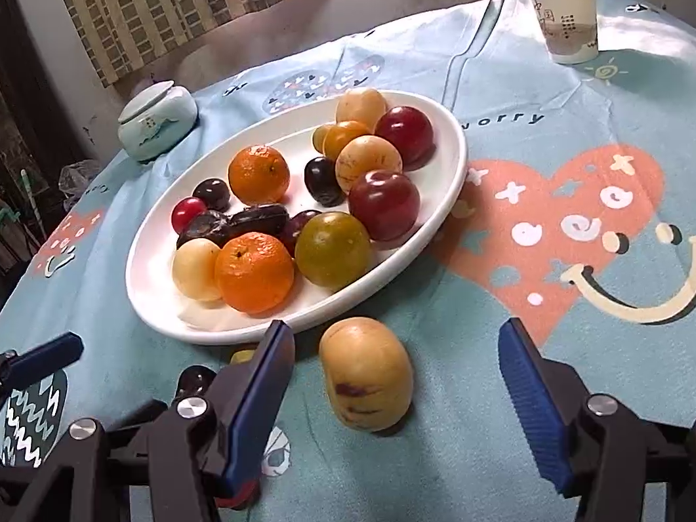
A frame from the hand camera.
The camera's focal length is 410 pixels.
<question>What width must the gripper clear to close on the olive-yellow fruit at column 363, row 357?</question>
<answer>3.3 centimeters</answer>
